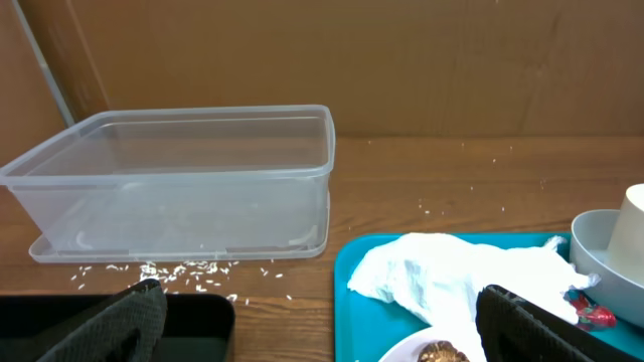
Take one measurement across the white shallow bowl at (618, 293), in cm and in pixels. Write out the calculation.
Real span ≈ 9.8 cm
Edges: (587, 211), (621, 317)
Span in pixels = sqrt((621 - 587)^2 + (317 - 211)^2) = 111 px
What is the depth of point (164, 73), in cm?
57.9
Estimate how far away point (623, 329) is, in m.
0.256
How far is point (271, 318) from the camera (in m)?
0.278
